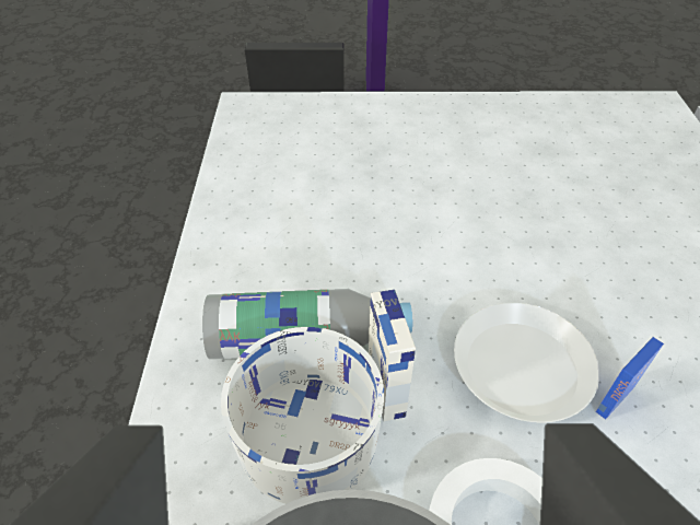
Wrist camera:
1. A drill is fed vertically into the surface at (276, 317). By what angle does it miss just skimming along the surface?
63°.
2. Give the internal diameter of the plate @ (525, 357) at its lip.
13.3 cm.
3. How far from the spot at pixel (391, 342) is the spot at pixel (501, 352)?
17.3 cm.
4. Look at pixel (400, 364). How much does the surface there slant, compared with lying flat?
90°.
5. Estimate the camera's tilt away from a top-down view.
43°.
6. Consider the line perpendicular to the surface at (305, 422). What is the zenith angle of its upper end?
0°.
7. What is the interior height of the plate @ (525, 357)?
1.6 cm.
